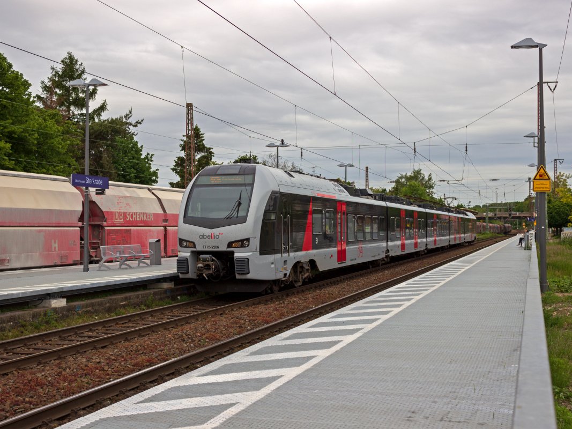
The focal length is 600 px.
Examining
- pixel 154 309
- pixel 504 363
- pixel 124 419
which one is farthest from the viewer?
pixel 154 309

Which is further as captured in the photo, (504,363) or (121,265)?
(121,265)

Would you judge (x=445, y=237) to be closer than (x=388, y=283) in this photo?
No

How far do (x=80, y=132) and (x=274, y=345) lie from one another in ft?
177

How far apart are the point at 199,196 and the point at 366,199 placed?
1028cm

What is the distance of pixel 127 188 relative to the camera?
2653cm

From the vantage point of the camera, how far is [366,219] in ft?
76.0

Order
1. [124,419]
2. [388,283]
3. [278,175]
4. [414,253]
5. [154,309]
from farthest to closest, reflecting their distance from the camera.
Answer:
[414,253] → [388,283] → [278,175] → [154,309] → [124,419]

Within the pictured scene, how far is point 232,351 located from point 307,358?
2.24m

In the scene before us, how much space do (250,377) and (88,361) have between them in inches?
126

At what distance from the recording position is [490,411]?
531 centimetres

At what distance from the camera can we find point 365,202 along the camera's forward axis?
23.3 metres

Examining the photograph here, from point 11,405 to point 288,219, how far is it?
9913 mm

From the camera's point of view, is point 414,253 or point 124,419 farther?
point 414,253

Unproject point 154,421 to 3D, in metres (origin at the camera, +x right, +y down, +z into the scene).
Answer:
(-1.15, 1.80, 5.26)

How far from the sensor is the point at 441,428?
4.88 m

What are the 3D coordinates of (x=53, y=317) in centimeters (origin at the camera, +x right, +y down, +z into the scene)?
(-478, 211, 1241)

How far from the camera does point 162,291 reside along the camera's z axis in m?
15.8

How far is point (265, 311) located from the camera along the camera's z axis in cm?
1347

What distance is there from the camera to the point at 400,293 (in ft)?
47.8

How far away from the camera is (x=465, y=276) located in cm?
1866

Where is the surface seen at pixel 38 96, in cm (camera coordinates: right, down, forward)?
(-2409, -1147, 5880)

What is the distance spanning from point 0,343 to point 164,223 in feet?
61.1
